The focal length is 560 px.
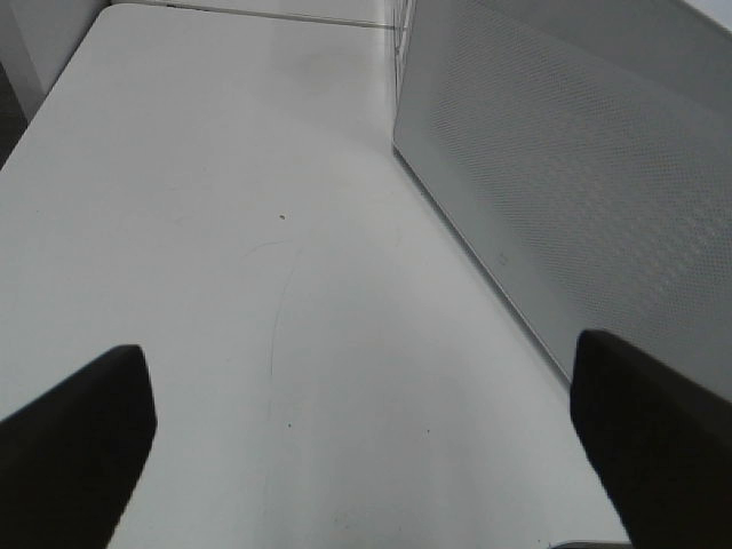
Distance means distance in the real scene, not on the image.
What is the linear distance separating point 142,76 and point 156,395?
37.9 cm

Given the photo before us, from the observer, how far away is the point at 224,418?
370mm

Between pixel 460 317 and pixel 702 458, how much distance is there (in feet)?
1.19

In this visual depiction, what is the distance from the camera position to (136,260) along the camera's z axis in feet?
1.47

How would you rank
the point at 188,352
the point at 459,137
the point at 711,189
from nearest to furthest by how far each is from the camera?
1. the point at 711,189
2. the point at 188,352
3. the point at 459,137

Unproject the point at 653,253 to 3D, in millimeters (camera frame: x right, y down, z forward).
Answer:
(157, 2, 309)

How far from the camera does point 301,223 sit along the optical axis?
1.609 ft

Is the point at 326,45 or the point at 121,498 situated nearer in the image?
the point at 121,498

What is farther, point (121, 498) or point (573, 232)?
point (573, 232)

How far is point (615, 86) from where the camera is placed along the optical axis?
0.30 m

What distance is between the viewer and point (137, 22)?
2.226ft

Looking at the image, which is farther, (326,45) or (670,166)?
(326,45)

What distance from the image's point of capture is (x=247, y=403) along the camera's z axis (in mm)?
378

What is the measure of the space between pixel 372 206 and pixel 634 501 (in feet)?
1.39

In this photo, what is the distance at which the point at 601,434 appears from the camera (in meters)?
0.11

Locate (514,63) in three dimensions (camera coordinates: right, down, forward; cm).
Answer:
(9.8, -12.1, 37.1)

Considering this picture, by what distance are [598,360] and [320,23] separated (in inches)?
27.16

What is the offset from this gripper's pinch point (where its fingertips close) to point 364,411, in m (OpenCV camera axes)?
(0.000, 0.078, 0.261)

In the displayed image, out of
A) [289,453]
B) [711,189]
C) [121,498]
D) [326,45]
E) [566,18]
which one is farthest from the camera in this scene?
[326,45]

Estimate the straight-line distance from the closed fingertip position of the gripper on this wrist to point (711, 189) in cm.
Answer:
22.8

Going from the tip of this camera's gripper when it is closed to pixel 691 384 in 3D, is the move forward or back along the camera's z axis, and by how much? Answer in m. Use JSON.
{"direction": "back", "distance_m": 0.028}

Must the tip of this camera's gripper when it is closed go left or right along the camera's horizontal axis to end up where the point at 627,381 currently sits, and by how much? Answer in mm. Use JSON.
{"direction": "right", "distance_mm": 46}

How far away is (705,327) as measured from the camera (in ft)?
0.96

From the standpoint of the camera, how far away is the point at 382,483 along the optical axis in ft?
1.16

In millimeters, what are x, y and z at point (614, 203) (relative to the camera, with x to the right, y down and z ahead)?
(143, -27, 325)

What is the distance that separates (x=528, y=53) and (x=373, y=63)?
1.121ft
